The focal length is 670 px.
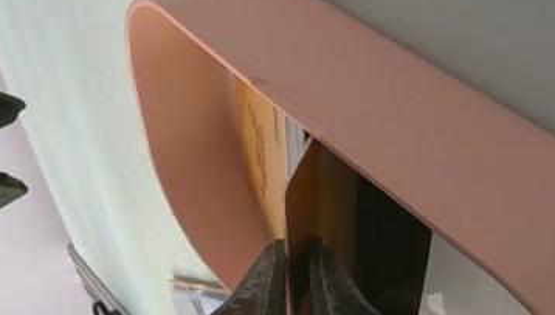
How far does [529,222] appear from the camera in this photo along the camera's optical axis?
0.11 meters

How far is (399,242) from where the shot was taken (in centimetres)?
18.2

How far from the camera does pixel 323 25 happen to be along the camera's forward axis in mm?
170

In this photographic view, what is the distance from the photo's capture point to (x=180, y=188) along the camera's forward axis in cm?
25.0

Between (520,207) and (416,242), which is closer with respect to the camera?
(520,207)

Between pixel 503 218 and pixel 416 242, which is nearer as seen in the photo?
pixel 503 218

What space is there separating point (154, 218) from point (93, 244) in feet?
1.07

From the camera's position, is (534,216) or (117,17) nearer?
(534,216)

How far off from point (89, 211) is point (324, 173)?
595 millimetres

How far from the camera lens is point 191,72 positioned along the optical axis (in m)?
0.23

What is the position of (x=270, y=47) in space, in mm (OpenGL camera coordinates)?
(-1, 26, -160)

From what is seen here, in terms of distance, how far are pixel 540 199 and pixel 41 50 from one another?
1.778 ft

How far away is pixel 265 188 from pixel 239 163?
17 millimetres

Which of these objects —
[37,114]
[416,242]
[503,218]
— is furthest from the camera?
[37,114]

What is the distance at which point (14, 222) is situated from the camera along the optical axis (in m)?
0.96

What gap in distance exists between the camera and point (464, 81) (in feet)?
0.51

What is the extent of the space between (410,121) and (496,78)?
2.7cm

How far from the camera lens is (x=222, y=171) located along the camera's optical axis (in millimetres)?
253

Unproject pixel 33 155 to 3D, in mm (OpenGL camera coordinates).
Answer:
(-340, 1, -946)

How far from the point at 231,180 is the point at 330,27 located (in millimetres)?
98

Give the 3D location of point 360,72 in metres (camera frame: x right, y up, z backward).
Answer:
(0.019, 0.019, -0.151)

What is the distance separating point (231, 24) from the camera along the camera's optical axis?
170 millimetres

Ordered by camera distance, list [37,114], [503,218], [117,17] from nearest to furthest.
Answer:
[503,218] → [117,17] → [37,114]
